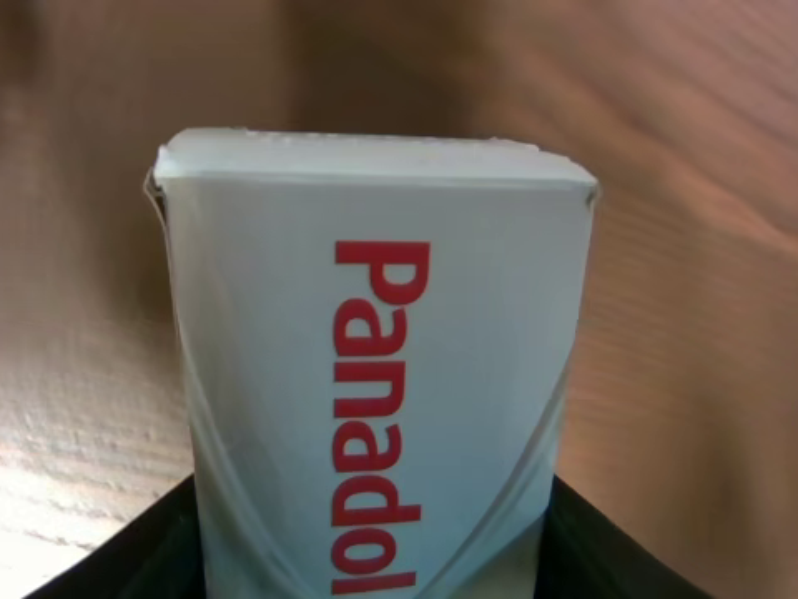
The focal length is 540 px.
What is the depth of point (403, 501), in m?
0.068
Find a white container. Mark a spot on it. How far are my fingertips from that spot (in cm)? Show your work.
Where the fingertips would meet: at (364, 491), depth ≈ 9.5 cm
White container: at (378, 255), depth ≈ 6.0 cm
Forward = object depth − fingertip depth = 6.0 − 9.5 = -3.5 cm
Right of the fingertips ≈ 0.2 cm
Down from the fingertips ≈ -3.9 cm
Straight-line distance = √(forward² + right² + down²) = √((-3.5)² + 0.2² + (-3.9)²) = 5.2 cm
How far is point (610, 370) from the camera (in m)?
0.205
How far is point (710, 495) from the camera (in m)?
0.231
